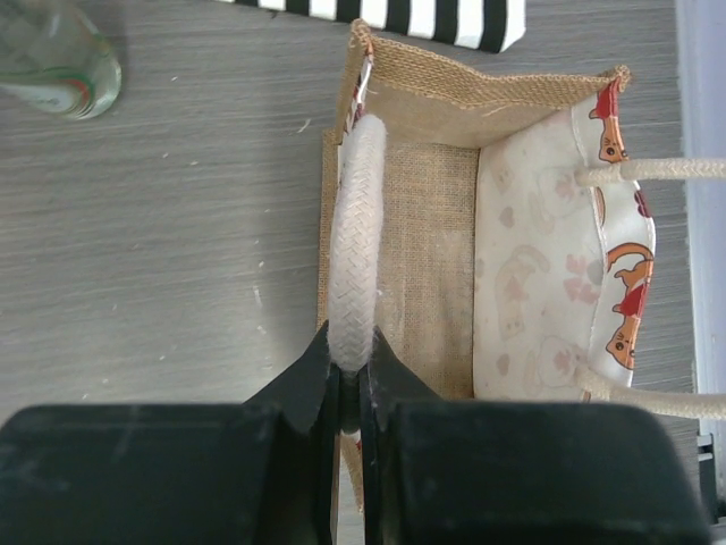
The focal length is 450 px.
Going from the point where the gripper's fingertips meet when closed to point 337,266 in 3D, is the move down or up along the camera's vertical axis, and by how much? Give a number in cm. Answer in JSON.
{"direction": "up", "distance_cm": 2.0}

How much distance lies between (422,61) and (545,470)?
8.80 inches

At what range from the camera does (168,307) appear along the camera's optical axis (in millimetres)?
337

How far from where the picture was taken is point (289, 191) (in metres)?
0.346

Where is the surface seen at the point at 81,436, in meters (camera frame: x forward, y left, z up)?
(0.033, 0.020, -0.012)

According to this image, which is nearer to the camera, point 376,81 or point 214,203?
point 376,81

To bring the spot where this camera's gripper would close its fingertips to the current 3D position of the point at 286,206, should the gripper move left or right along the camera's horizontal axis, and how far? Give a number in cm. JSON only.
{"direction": "left", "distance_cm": 5.2}

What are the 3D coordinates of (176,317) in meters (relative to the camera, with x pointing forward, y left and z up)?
(0.338, 0.137, -0.030)

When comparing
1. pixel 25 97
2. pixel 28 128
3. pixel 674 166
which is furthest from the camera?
pixel 28 128

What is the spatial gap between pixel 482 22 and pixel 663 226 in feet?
0.767

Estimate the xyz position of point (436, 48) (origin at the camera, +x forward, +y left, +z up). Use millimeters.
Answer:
(354, -63, 183)

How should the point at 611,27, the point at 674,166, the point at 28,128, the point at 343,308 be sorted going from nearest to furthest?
1. the point at 343,308
2. the point at 674,166
3. the point at 28,128
4. the point at 611,27

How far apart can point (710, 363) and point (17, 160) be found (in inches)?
23.23

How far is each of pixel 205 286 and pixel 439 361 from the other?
19.0cm

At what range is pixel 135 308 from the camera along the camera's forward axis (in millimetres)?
334

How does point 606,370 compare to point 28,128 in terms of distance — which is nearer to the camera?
point 606,370

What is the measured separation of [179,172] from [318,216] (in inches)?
4.29

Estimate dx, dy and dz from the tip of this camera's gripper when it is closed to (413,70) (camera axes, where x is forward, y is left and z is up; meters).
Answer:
(0.078, -0.031, 0.123)

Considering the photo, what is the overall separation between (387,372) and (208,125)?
0.980 ft

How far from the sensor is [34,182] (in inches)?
12.65

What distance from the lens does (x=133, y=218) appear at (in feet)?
1.088

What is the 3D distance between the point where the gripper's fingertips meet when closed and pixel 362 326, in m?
0.046

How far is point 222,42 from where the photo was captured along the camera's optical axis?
334 millimetres

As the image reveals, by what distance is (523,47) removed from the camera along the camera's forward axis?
364 mm

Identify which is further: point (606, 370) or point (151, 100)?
point (151, 100)

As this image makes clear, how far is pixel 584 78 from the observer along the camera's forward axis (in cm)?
22.2

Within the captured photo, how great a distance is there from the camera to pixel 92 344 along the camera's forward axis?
0.331 meters
